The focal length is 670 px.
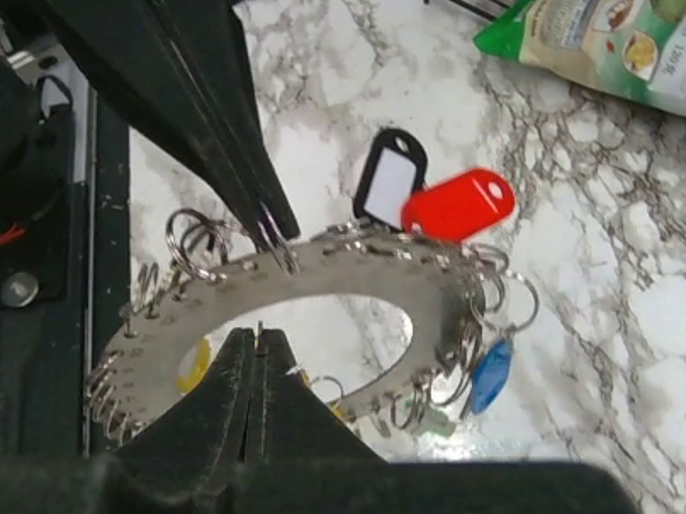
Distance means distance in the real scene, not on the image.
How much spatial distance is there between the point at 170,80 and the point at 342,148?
0.384 meters

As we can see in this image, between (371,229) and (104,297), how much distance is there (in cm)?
35.5

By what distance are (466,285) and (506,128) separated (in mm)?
349

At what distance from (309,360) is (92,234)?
211mm

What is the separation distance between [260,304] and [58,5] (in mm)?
94

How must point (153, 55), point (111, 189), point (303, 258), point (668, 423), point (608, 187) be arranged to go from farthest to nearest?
point (111, 189) > point (608, 187) > point (668, 423) > point (303, 258) > point (153, 55)

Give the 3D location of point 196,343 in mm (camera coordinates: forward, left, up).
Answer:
(195, 44, -26)

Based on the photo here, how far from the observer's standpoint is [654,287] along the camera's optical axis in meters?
0.455

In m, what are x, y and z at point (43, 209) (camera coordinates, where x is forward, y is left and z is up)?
(0.518, 0.241, 0.038)

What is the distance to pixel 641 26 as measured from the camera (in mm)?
457

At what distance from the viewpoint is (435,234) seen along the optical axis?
8.64 inches

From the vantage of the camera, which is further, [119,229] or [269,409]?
[119,229]

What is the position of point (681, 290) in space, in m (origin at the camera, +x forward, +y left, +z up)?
(0.452, -0.220, -0.022)

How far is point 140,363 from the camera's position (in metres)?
0.193

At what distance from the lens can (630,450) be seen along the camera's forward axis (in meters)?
0.406

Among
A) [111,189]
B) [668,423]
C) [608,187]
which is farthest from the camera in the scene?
[111,189]

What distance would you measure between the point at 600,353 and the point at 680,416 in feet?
0.184

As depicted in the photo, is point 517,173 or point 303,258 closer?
point 303,258

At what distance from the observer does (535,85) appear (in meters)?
0.548

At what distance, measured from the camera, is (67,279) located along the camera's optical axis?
495 mm

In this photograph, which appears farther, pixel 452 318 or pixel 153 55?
pixel 452 318

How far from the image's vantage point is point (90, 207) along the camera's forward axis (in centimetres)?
53.4

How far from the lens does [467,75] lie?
56.0cm
